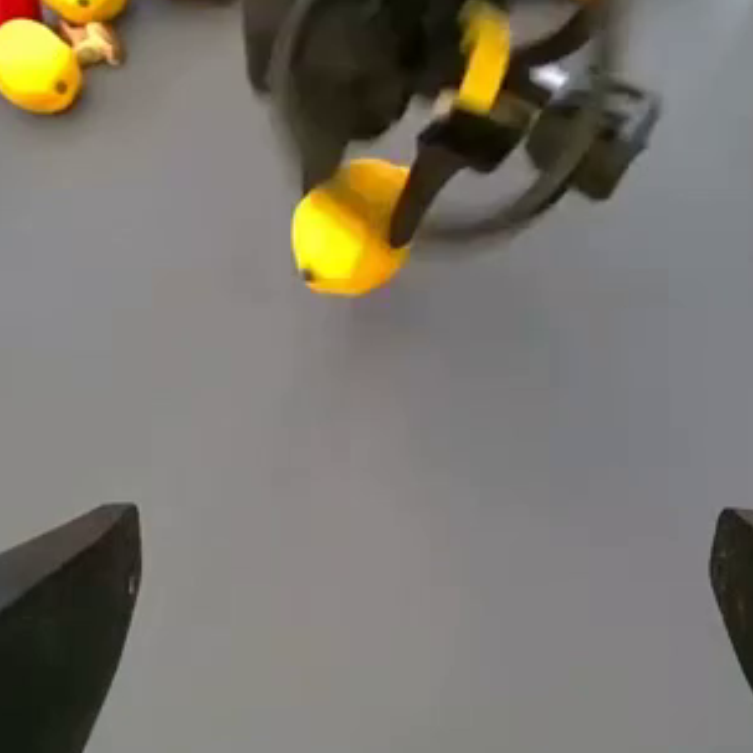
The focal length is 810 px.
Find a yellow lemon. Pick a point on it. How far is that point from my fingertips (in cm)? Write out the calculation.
Where the fingertips would meet: pixel (432, 547), depth ≈ 11.0 cm
Yellow lemon: pixel (28, 58), depth ≈ 48.7 cm
Forward = object depth - fingertip depth = 48.7 - 11.0 = 37.7 cm
Right of the fingertips ≈ -21.1 cm
Down from the fingertips ≈ -23.1 cm
Straight-line distance = √(forward² + right² + down²) = √(37.7² + (-21.1)² + (-23.1)²) = 49.0 cm
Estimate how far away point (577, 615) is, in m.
0.301
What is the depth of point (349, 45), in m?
0.224
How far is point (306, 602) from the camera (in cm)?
32.4
